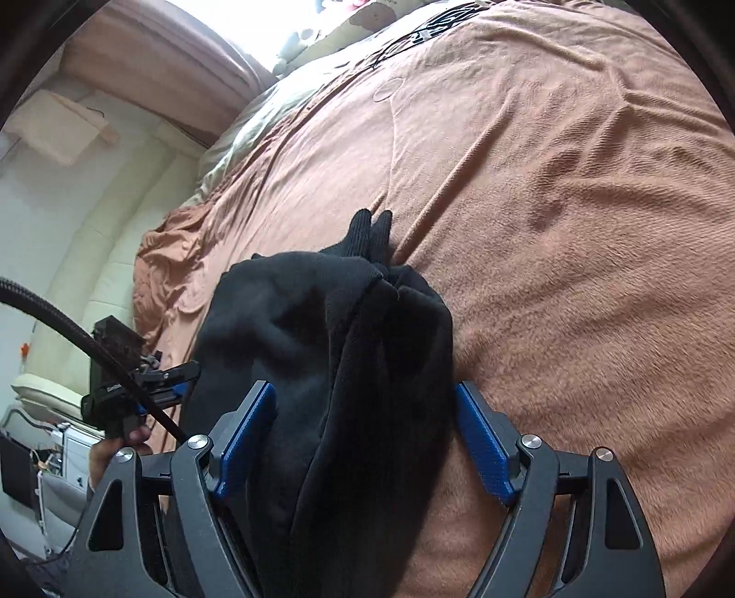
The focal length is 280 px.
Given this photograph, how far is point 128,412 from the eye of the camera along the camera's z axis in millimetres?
231

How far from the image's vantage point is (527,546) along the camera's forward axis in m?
0.04

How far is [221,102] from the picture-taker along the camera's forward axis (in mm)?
1212

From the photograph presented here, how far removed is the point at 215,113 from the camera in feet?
4.18

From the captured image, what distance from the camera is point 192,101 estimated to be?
1.18 m

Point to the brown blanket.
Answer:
(574, 230)

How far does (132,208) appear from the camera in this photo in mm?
1155

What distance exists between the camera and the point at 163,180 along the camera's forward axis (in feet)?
4.31

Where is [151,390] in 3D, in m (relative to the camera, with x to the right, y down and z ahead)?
(-0.233, 0.081, 0.256)

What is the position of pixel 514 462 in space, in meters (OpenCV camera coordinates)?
(0.044, 0.043, 0.072)

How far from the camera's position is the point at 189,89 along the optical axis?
1.09 meters
